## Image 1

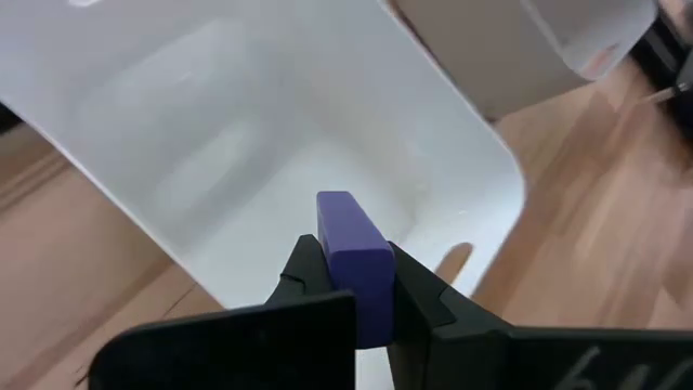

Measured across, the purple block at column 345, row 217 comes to 14 millimetres.
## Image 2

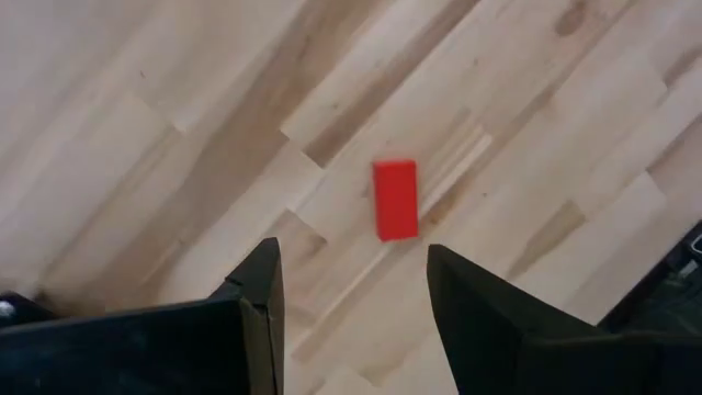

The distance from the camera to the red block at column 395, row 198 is 280 millimetres.
